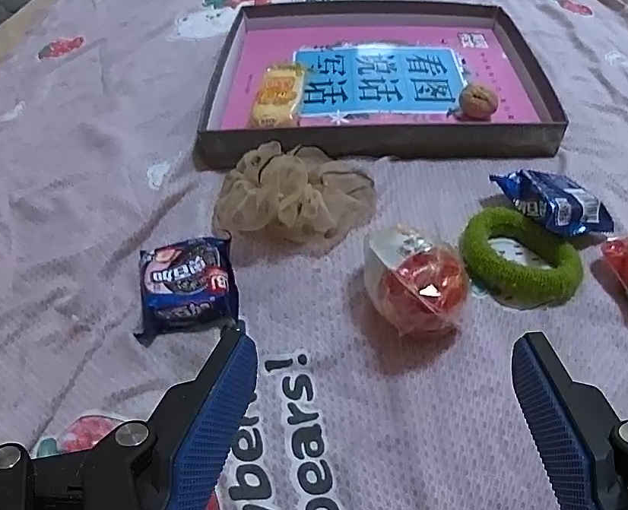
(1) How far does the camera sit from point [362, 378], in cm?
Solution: around 23.7 cm
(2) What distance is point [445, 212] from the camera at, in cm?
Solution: around 31.1 cm
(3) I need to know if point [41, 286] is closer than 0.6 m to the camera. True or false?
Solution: true
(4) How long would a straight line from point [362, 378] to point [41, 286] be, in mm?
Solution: around 229 mm
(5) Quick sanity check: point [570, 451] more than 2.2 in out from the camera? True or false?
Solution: true
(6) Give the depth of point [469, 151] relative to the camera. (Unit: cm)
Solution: around 35.0 cm
